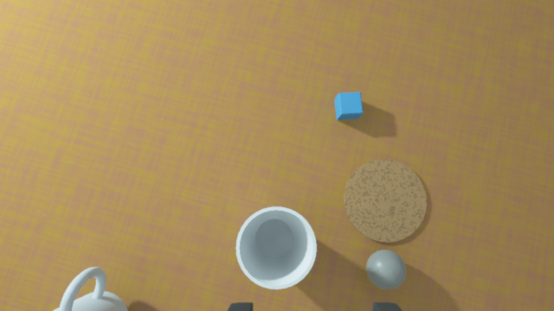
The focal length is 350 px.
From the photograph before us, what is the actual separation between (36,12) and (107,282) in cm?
35.3

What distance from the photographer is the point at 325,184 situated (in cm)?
43.1

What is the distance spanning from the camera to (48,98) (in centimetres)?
43.9

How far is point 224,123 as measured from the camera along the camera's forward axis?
440mm

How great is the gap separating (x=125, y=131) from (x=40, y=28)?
177 mm

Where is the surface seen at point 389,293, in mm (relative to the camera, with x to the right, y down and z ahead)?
(131, 161, 414)

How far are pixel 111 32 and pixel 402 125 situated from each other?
0.388m

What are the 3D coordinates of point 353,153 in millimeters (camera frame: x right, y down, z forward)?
(95, -3, 438)

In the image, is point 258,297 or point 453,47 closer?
point 258,297

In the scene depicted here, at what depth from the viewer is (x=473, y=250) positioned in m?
0.424

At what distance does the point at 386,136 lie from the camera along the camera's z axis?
442 mm

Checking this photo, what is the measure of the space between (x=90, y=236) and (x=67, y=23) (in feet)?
0.890

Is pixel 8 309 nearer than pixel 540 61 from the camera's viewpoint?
Yes

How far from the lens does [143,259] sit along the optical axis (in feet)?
1.354

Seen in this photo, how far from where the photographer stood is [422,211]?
0.426 m

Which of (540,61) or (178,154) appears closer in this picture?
(178,154)

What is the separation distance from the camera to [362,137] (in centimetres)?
44.2
